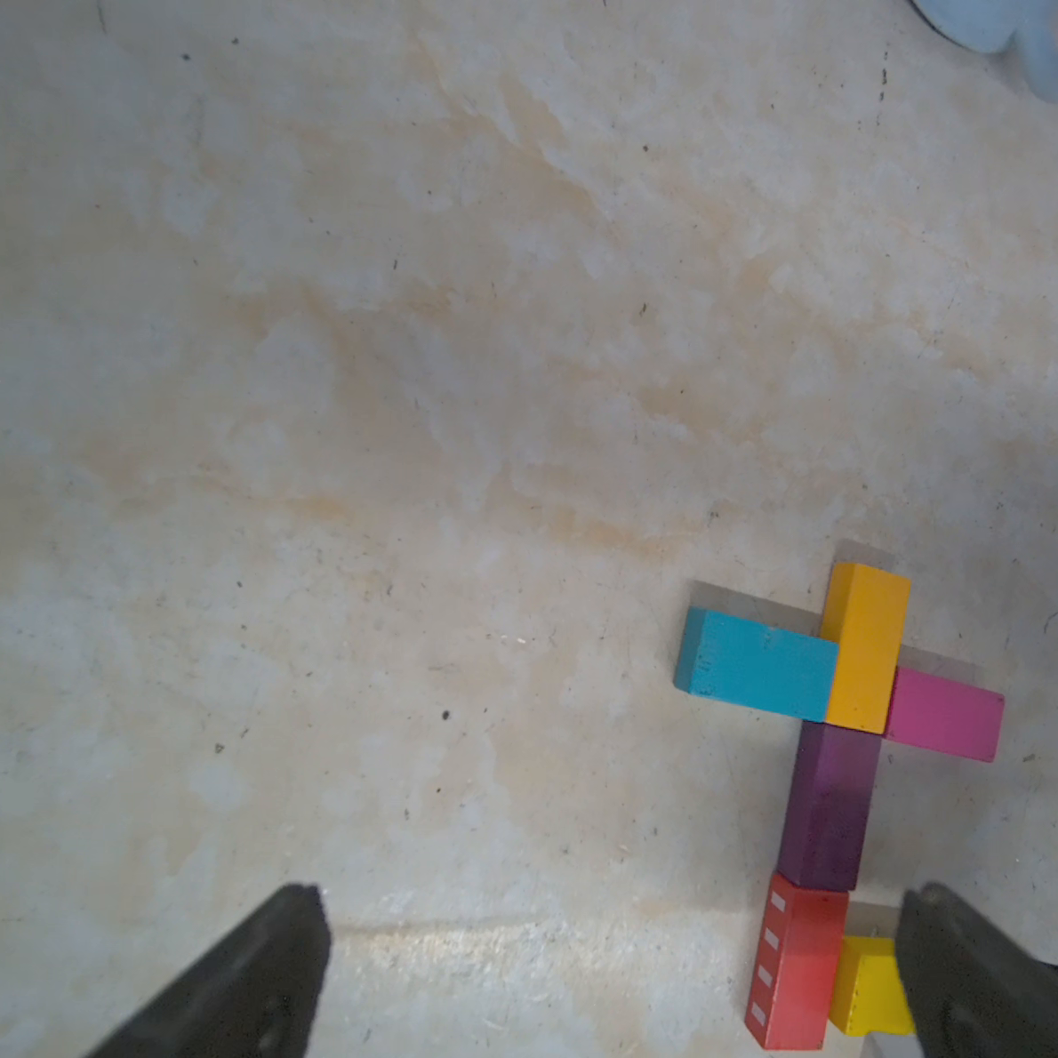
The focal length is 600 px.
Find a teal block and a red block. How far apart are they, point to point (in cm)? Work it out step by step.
Teal block: at (749, 664), depth ≈ 22.0 cm
Red block: at (797, 965), depth ≈ 22.5 cm
Gap across the image ≈ 10.9 cm
Depth gap = 22.5 - 22.0 = 0.5 cm
Total distance = sqrt(gap across the image^2 + depth gap^2) = sqrt(10.9^2 + 0.5^2) = 10.9 cm
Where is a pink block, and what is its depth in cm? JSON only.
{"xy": [944, 717], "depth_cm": 24.7}
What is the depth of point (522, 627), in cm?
20.8
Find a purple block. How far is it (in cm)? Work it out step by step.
Pixel: (832, 787)
Opposite edges: (789, 801), (867, 815)
Apparent size = sqrt((867 - 789)^2 + (815 - 801)^2) = 79 px
Physical size ≈ 3.1 cm
Distance from the camera = focal length * physical size / apparent size = 600 * 3.1 / 79 = 23.5 cm
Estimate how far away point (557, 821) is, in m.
0.212
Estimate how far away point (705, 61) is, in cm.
22.9
